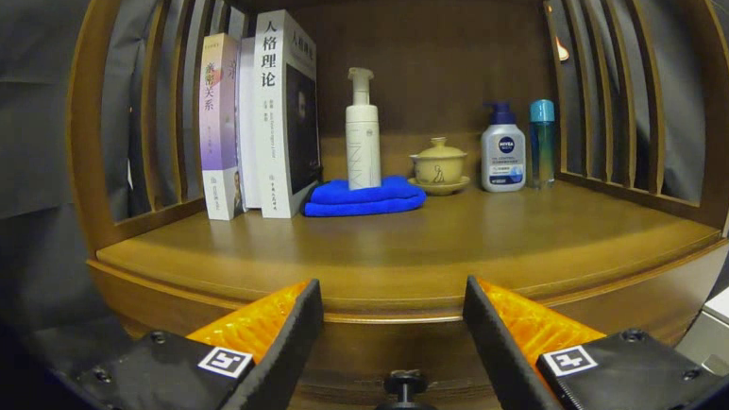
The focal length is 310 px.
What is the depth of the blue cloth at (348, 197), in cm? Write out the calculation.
Physical size ≈ 12.6 cm
Edges: (308, 200), (423, 192)
Size in pixels = √((423 - 308)² + (200 - 192)²) = 115 px
Depth = focal length × physical size / size in pixels = 310 × 12.6 / 115 = 34.0 cm
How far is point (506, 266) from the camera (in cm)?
18.6
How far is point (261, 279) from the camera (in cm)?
17.1
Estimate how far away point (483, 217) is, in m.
0.30
